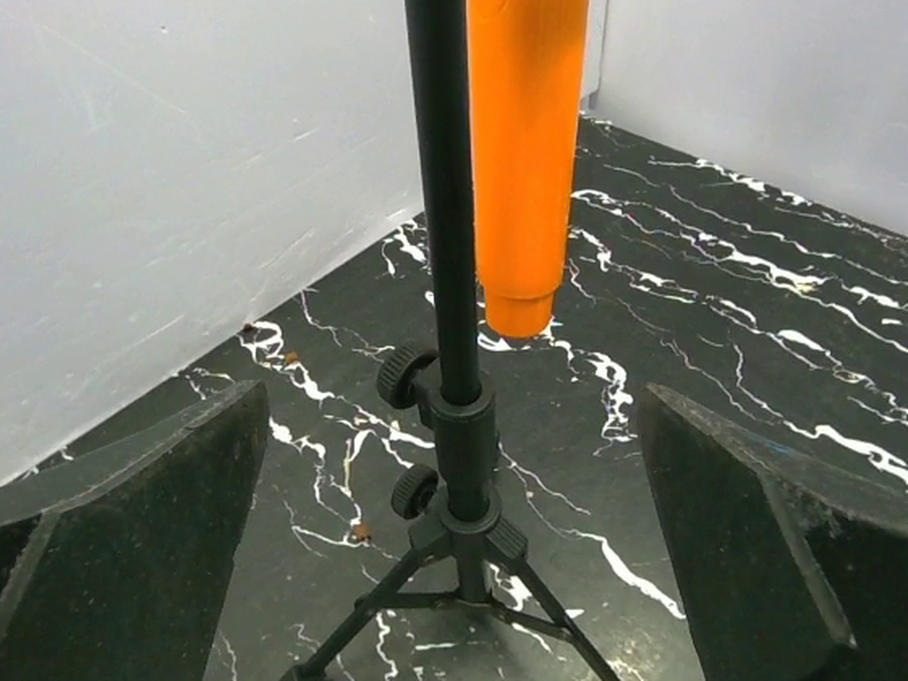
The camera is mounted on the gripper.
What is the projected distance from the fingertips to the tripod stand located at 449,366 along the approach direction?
0.6in
